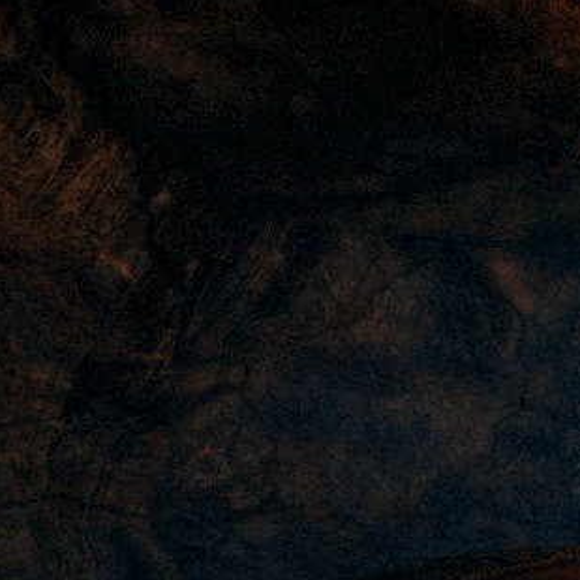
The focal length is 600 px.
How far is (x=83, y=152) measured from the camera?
440 centimetres

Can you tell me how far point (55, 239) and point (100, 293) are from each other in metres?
0.55

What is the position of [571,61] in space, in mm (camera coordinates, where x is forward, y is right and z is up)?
(3404, 1571, 1236)

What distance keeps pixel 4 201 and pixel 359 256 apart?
3.64m

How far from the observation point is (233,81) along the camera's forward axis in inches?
171

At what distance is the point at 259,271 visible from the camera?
6190mm

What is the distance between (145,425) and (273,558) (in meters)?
2.32

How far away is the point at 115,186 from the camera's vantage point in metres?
4.70

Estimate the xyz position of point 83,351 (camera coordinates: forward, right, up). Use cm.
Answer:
(523, -165, -56)

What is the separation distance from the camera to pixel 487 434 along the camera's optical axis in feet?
25.7

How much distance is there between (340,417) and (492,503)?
106 inches

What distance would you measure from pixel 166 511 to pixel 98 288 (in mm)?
2638

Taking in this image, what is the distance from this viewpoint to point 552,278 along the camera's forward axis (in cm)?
775

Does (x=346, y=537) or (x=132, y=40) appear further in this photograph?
(x=346, y=537)

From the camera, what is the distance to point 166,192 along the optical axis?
4.99 meters

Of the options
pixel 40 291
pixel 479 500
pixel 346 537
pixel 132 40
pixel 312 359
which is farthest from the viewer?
pixel 479 500

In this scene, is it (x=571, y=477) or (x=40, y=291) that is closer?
(x=40, y=291)

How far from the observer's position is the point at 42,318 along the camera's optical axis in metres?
5.06

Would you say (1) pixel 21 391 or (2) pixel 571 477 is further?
(2) pixel 571 477

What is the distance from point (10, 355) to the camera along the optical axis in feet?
16.4

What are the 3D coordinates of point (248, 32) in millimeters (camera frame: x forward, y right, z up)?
(3993, -199, 1466)

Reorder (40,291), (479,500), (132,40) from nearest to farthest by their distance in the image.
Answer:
(132,40), (40,291), (479,500)

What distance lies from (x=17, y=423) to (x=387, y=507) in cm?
406
